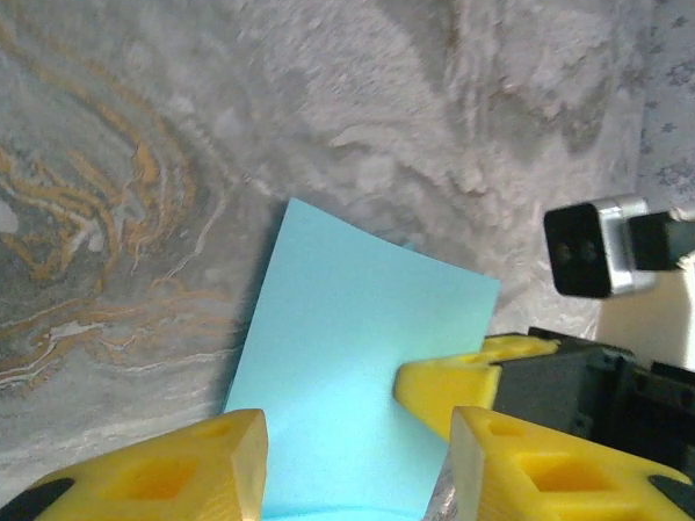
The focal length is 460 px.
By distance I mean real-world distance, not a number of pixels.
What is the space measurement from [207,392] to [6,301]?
60 millimetres

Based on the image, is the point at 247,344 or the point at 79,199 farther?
the point at 247,344

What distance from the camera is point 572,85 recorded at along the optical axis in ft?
1.07

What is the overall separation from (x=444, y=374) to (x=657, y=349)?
9.2 centimetres

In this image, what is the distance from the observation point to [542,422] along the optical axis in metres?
0.16

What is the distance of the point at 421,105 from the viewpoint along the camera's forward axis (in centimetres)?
20.0

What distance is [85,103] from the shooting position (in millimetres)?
106

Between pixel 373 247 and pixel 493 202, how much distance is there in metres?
0.12

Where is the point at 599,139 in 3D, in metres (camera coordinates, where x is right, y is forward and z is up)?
(0.218, 0.389, 0.104)

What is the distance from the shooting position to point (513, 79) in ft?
0.85

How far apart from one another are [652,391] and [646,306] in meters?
0.04

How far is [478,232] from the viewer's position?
253 mm

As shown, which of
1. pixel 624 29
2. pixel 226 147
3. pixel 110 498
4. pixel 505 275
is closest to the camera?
pixel 110 498

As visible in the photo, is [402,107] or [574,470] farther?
[402,107]

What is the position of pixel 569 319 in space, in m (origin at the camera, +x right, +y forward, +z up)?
(0.193, 0.393, -0.052)

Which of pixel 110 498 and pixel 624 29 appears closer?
pixel 110 498

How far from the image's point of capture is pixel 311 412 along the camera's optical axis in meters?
0.16

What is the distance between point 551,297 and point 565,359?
0.21 metres

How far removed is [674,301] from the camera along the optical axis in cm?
17.8

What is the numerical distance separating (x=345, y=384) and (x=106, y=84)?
12.2 centimetres

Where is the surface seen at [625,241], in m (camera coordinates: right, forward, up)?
(0.110, 0.178, 0.007)

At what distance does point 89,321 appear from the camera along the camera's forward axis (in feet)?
0.37

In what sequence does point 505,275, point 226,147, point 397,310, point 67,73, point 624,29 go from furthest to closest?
point 624,29 → point 505,275 → point 397,310 → point 226,147 → point 67,73
